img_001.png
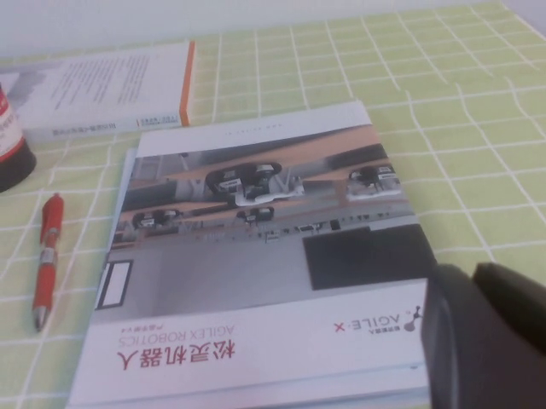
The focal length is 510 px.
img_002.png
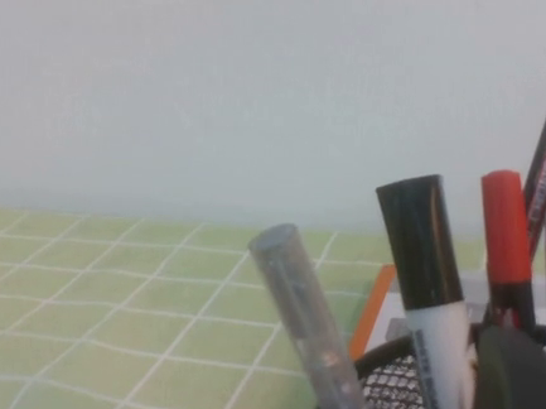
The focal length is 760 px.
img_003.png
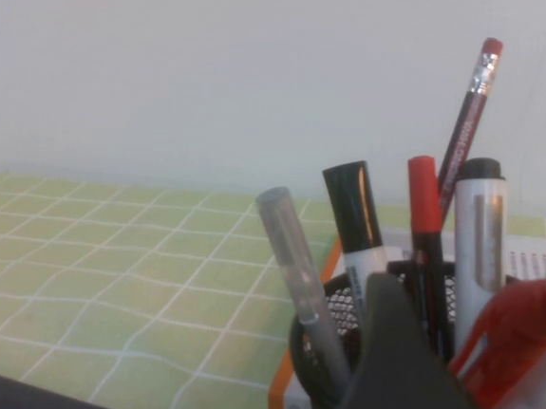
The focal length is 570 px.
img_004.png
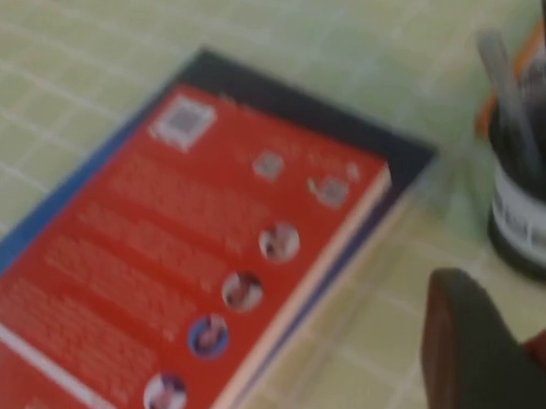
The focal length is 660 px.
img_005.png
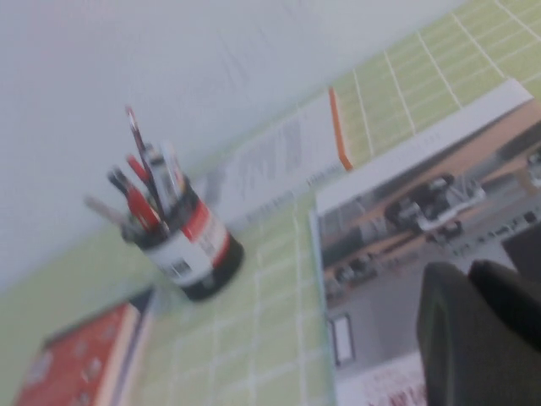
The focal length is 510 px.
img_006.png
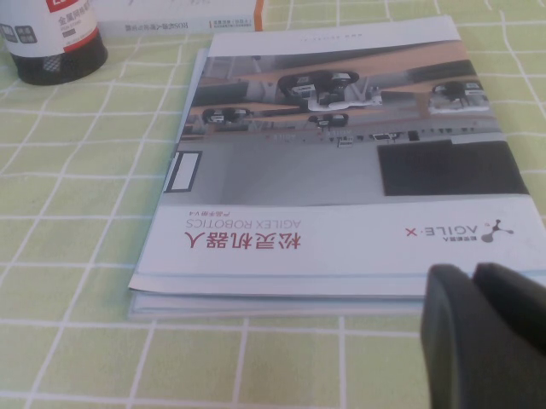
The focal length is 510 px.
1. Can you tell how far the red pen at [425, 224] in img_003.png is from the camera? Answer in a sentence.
From where the picture was taken, the red pen at [425, 224] in img_003.png is about 7.8 inches away.
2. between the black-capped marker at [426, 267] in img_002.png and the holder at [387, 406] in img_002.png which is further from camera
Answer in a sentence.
Between the holder at [387, 406] in img_002.png and the black-capped marker at [426, 267] in img_002.png, the one that lies farther from the camera is the holder.
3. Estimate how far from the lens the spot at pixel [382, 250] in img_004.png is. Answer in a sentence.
The spot at pixel [382, 250] in img_004.png sits 15.6 inches from the camera.
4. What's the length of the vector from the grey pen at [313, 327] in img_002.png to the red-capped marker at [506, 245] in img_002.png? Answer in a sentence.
The segment joining the grey pen at [313, 327] in img_002.png and the red-capped marker at [506, 245] in img_002.png has a length of 2.2 inches.
